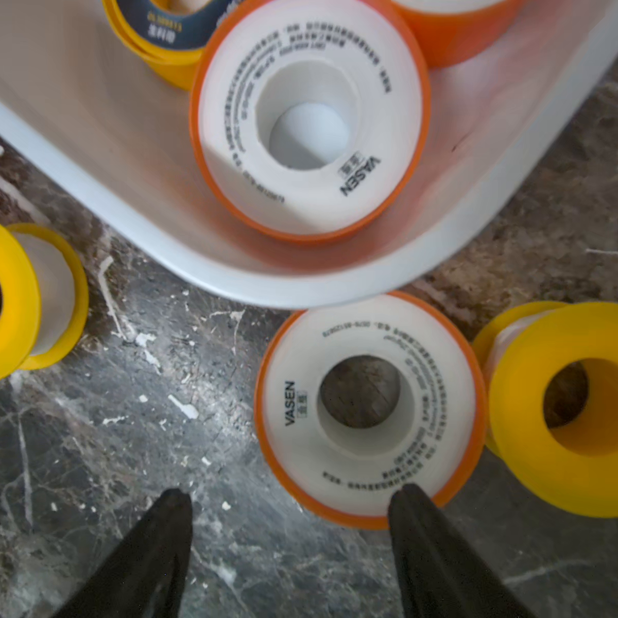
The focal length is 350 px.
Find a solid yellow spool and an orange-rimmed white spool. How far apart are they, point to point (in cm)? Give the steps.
Solid yellow spool: pixel (602, 466), depth ≈ 10.0 cm
Orange-rimmed white spool: pixel (341, 468), depth ≈ 11.4 cm
Offset across the image ≈ 7.4 cm
Depth offset = 11.4 - 10.0 = 1.4 cm
Distance = sqrt(offset across the image^2 + depth offset^2) = sqrt(7.4^2 + 1.4^2) = 7.5 cm
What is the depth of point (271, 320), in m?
0.137
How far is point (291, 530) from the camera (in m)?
0.140
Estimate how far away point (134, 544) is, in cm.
7.1
